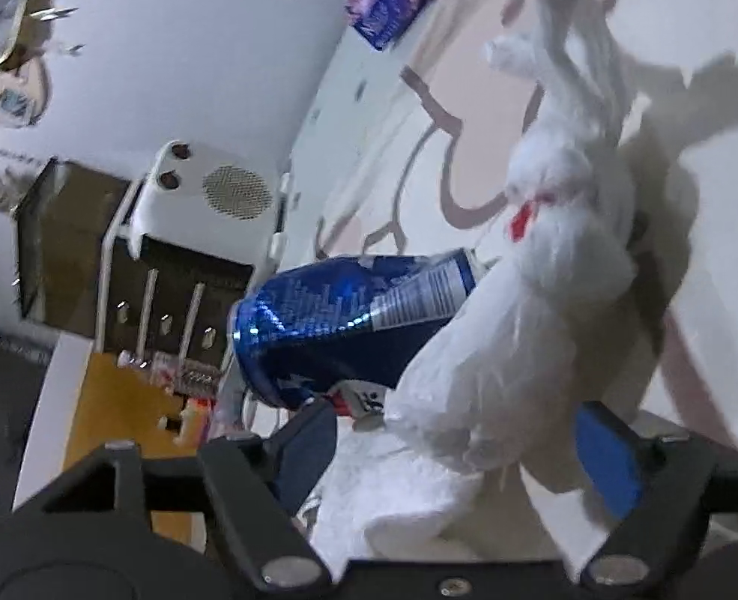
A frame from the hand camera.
Of the blue can at (344, 323) and the surface at (39, 361), the more distant from the viewpoint is the surface at (39, 361).
In this image, the depth of the knotted white bag at (524, 308) is roughly 0.136 metres.
The estimated distance from the knotted white bag at (524, 308) to the blue can at (344, 323) is 0.093 metres.
